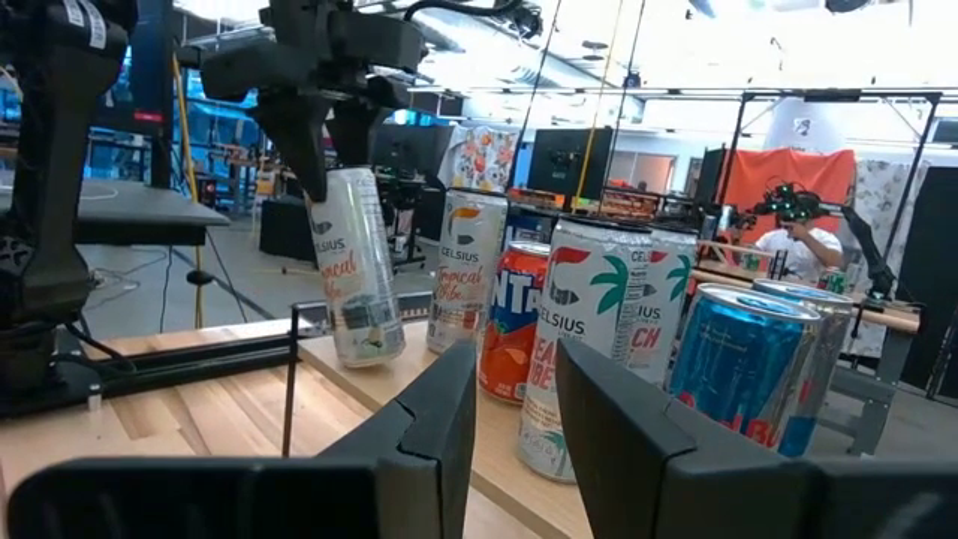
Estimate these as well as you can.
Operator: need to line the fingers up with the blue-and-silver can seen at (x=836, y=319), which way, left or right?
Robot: right
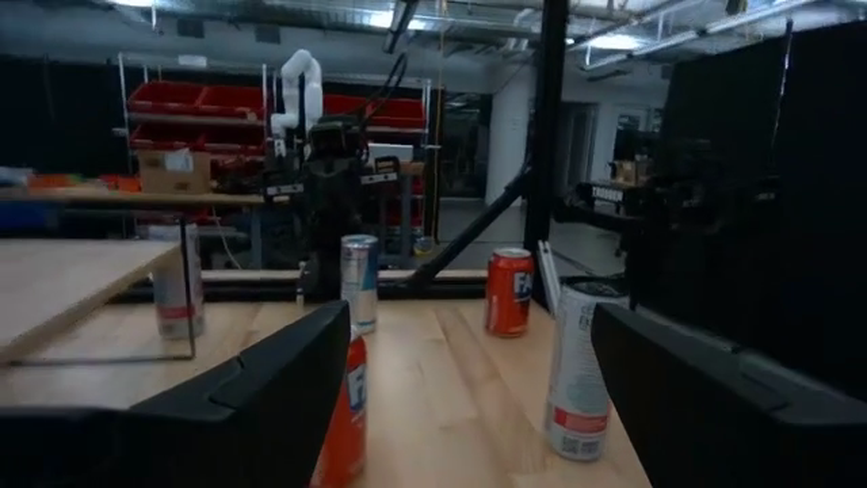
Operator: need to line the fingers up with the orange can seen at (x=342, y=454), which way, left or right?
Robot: left
